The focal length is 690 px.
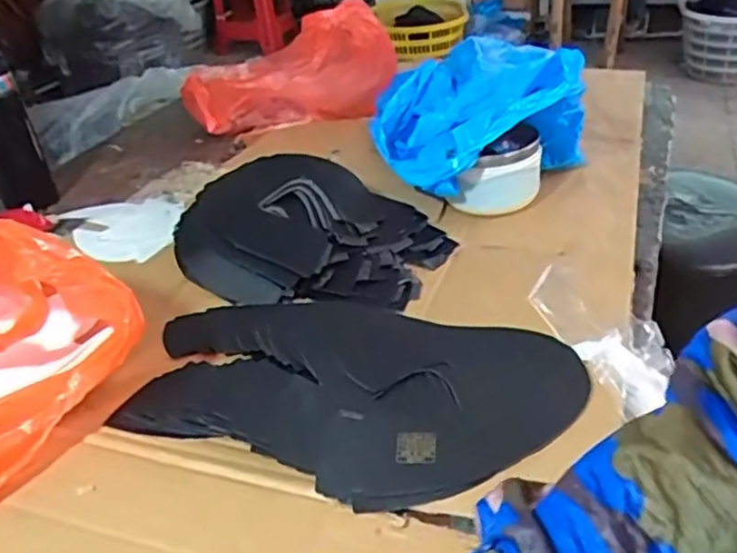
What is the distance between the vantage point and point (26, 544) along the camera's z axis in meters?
0.474

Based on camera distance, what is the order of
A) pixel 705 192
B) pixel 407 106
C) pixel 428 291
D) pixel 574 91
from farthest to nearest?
pixel 705 192, pixel 407 106, pixel 574 91, pixel 428 291

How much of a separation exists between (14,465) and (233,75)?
28.44 inches

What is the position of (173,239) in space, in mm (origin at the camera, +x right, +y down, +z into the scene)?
(-227, -43, 813)

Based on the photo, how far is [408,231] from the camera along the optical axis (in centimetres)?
77.3

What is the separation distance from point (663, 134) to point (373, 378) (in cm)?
70.5

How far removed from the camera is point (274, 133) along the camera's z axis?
1119mm

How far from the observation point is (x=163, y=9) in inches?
99.61

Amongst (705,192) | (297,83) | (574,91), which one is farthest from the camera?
(705,192)

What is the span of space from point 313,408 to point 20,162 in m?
0.671

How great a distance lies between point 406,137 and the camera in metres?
0.938

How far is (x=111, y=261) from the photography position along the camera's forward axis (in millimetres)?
772

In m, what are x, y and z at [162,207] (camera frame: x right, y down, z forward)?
(-0.262, -0.088, 0.891)

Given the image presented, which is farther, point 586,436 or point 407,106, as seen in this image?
point 407,106

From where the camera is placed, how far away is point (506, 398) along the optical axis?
1.742 ft

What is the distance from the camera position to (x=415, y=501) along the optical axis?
47.3cm

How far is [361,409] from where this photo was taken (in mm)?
535

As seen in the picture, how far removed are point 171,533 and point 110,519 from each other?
0.160ft

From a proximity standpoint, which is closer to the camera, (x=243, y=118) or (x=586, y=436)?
(x=586, y=436)

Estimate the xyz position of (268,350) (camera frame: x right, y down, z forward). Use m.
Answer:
(-0.087, 0.065, 0.606)

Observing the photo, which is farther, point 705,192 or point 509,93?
point 705,192

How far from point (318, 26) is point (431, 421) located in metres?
0.632

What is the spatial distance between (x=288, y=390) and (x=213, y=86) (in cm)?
61.0
